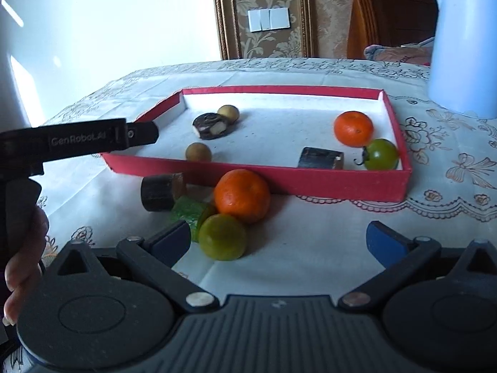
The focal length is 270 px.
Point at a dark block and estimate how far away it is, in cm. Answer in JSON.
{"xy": [321, 157], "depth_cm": 21.7}
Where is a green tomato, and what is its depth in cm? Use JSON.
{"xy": [381, 154], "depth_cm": 22.7}
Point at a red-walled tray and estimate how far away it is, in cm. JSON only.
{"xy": [321, 181], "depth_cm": 21.1}
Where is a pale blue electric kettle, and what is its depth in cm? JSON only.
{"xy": [472, 49], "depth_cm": 30.5}
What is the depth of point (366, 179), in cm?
20.1
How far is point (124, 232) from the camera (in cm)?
20.1
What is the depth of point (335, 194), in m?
0.218
